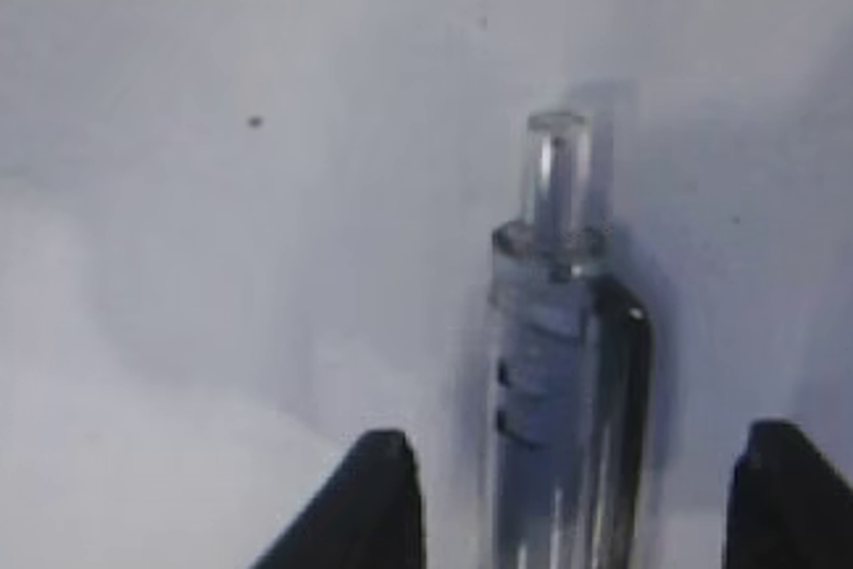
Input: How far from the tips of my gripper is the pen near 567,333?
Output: It measures 13 mm.
